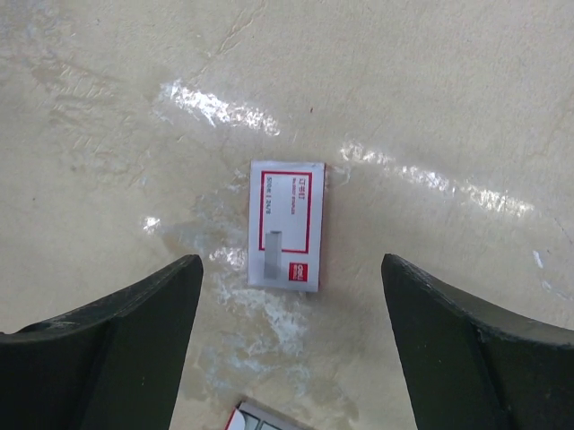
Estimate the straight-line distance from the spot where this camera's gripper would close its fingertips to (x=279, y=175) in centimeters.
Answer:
5.5

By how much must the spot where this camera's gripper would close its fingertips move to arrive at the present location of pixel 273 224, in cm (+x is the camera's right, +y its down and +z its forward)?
(-1.0, -1.6, 3.8)

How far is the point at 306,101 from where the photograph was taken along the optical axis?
0.620ft

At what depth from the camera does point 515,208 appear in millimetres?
178

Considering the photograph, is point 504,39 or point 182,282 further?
point 504,39

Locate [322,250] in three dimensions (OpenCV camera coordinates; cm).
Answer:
(1.6, 1.7, 19.6)

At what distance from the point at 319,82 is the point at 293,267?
3.90 inches

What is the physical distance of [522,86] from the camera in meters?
0.172

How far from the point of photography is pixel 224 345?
0.691 ft

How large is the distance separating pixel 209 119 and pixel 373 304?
0.138 metres

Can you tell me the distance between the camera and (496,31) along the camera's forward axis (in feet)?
0.562

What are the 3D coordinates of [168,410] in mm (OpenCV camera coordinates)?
(-40, 60, 110)

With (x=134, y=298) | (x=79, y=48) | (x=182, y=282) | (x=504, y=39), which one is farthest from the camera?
(x=79, y=48)

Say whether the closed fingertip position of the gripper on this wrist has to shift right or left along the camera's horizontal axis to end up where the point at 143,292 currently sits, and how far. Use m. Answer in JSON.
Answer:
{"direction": "left", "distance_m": 0.041}

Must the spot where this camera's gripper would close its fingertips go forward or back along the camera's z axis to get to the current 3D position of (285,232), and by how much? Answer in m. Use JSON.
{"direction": "forward", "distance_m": 0.038}

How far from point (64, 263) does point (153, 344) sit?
0.164 meters

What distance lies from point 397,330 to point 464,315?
0.049 metres

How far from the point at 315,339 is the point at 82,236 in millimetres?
156

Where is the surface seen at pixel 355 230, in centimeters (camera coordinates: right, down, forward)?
(3.3, 0.6, 19.2)

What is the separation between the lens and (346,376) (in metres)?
0.201

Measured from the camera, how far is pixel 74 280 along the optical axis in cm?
22.2

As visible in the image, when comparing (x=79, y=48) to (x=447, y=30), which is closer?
(x=447, y=30)

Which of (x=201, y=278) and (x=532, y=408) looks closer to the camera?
(x=532, y=408)

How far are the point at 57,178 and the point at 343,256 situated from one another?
181 mm

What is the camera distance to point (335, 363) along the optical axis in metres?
0.201

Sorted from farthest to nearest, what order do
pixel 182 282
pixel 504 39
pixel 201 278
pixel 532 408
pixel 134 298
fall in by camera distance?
pixel 504 39, pixel 201 278, pixel 182 282, pixel 134 298, pixel 532 408

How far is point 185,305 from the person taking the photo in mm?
126
